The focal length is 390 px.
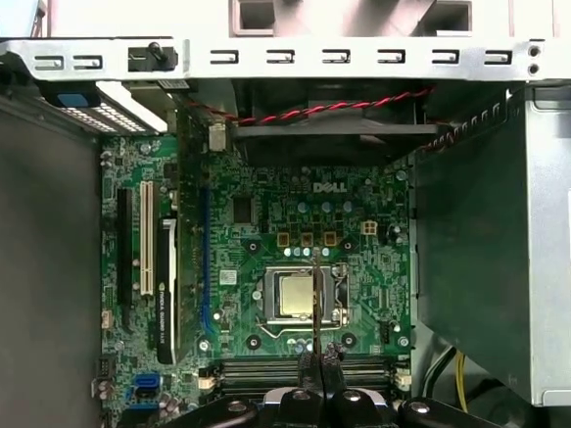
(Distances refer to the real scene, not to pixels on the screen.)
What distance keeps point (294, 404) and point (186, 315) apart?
0.517 feet

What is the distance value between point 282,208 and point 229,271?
0.214 feet

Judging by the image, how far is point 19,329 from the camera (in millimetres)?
221

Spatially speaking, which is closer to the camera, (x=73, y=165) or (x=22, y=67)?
(x=22, y=67)

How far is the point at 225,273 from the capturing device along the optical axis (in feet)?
1.01

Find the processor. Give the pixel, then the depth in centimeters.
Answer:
[294,295], 30.0 centimeters

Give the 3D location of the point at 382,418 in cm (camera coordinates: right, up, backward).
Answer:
(2.5, -5.2, -9.7)

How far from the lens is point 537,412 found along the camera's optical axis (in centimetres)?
30.7

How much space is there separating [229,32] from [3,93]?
0.18m

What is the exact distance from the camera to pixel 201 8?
32.6 centimetres

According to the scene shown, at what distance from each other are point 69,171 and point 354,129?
0.687 ft

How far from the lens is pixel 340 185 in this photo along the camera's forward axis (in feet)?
1.01

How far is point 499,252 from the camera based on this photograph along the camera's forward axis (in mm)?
189

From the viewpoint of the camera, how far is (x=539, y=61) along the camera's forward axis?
0.15m

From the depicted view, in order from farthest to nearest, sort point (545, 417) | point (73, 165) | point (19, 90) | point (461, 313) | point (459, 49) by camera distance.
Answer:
point (545, 417), point (73, 165), point (461, 313), point (19, 90), point (459, 49)

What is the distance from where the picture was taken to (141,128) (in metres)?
0.29

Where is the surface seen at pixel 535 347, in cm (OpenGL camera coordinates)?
(10.9, -5.8, -16.4)

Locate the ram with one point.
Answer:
(317, 305)

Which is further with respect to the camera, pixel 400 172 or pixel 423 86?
pixel 400 172
